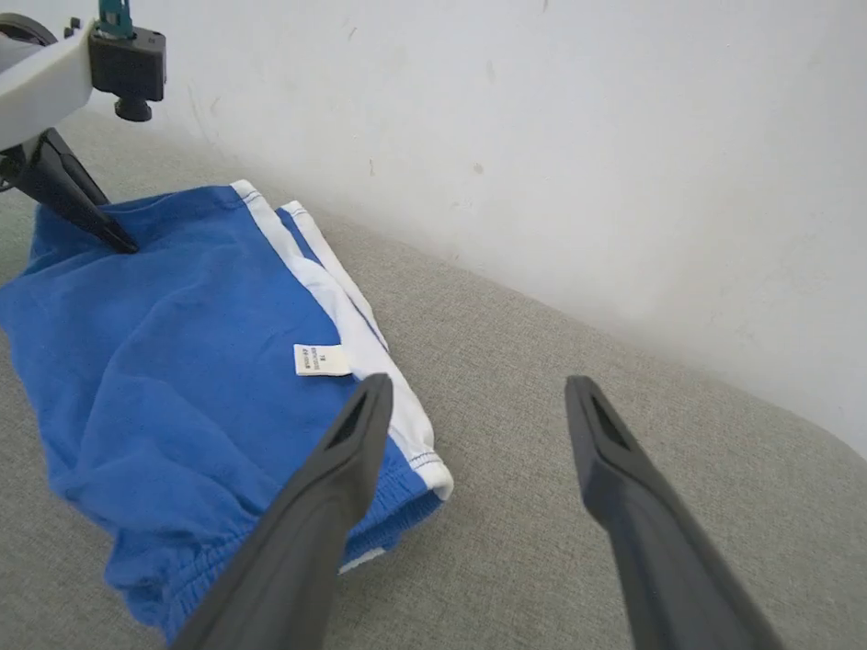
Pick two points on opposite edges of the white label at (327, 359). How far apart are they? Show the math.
Physical span ≈ 2.6 cm
Endpoints: (295, 359), (347, 359)
Apparent span = 347 - 295 = 52 px
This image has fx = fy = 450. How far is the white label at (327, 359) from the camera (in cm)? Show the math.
Distance from the camera = focal length · physical span / apparent span = 450 · 2.6 / 52 = 22.5 cm
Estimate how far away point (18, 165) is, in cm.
21.8
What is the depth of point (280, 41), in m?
0.46
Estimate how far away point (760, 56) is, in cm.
31.1
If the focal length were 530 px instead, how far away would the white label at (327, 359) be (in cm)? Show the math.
Distance from the camera = focal length · physical span / apparent span = 530 · 2.6 / 52 = 26.5 cm
